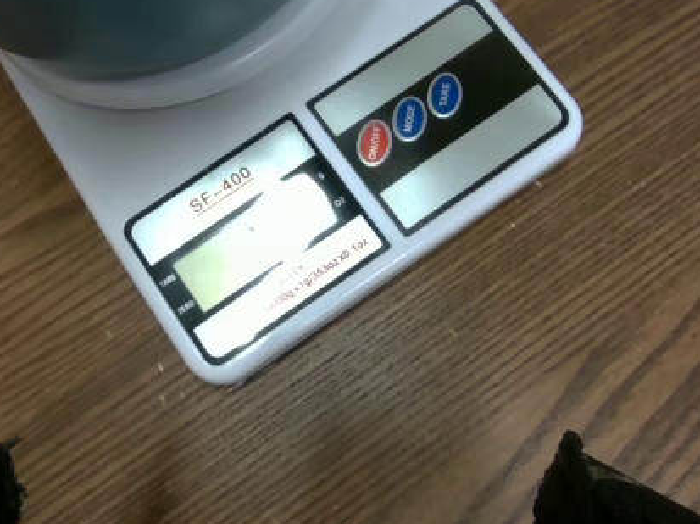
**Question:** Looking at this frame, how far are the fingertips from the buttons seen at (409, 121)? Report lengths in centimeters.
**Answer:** Around 12.8 centimeters, I'd say.

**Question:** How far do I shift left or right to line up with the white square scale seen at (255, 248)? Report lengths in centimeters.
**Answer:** Best guess: 1.0 centimeters to the left.

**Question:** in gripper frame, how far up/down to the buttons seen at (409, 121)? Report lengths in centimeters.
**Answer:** The gripper should go 4.0 centimeters up.

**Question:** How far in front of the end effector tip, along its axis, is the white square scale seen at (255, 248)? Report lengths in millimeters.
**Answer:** Approximately 92 millimeters.

